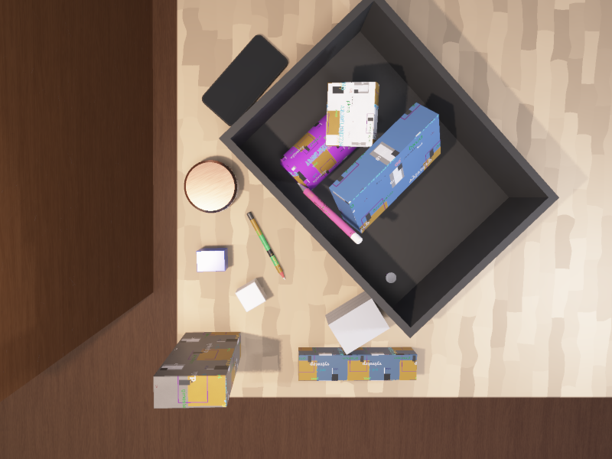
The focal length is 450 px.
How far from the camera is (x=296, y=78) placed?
2.121ft

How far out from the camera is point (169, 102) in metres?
1.609

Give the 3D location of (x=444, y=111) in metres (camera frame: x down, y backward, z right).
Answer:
(-0.188, -0.715, 0.221)

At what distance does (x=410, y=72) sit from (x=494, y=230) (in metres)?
0.282

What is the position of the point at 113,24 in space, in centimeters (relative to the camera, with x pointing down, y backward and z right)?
(-56.4, -123.4, -52.8)

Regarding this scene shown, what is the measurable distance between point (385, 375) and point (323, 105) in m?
0.462

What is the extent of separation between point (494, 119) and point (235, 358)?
581 millimetres

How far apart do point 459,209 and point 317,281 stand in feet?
0.895

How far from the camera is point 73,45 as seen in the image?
39.65 inches

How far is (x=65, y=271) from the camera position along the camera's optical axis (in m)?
0.987

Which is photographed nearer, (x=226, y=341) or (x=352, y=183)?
(x=352, y=183)

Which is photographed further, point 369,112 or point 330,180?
point 330,180

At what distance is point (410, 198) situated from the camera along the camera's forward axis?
76.5 centimetres

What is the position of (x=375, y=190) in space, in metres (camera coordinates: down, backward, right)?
(-0.055, -0.626, 0.096)

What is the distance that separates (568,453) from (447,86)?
177.6 cm

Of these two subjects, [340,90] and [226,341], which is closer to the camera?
[340,90]

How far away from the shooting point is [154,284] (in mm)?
1653

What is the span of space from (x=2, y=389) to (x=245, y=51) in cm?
70.6

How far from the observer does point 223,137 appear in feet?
2.064

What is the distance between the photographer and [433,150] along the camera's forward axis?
0.676 metres

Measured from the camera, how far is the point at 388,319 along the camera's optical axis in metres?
0.781
